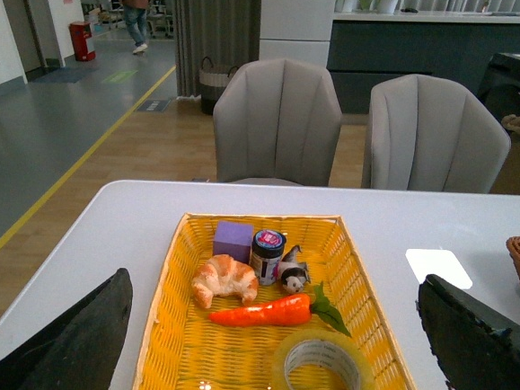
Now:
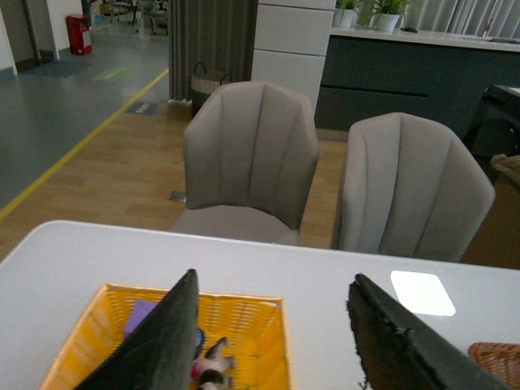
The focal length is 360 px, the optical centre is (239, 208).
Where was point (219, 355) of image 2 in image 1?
[295, 258]
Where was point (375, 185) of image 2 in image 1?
[398, 141]
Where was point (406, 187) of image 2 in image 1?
[426, 141]
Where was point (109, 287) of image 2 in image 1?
[189, 215]
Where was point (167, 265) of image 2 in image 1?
[225, 209]
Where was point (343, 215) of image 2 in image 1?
[371, 169]
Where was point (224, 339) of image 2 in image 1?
[297, 246]
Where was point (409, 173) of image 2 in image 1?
[428, 128]
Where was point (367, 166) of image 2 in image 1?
[390, 123]
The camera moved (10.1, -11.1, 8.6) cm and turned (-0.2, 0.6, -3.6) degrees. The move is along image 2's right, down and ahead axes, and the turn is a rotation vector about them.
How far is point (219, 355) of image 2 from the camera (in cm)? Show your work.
In image 1: (295, 258)
Lens distortion: small
With the camera's turn undone = (295, 258) rotated by (0.2, -0.6, 3.6) degrees = (288, 260)
Parallax in y = 260 - 355 = -95 px
Pixels from centre = 260 - 208 = 52 px
Depth = (focal length * move down - pixels from centre * move ahead) / parallax = (360 * (-11.1) - 52 * 8.6) / (-95) = (-3996 - 447.2) / (-95) = -4443.2 / (-95) = 46.8 cm
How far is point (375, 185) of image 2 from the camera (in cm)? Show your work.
In image 1: (398, 141)
Lens distortion: small
With the camera's turn undone = (398, 141) rotated by (0.2, -0.6, 3.6) degrees = (398, 150)
Parallax in y = 150 - 185 = -35 px
Pixels from centre = 150 - 208 = -58 px
Depth = (focal length * move down - pixels from centre * move ahead) / parallax = (360 * (-11.1) - (-58) * 8.6) / (-35) = (-3996 - (-498.8)) / (-35) = -3497.2 / (-35) = 99.9 cm
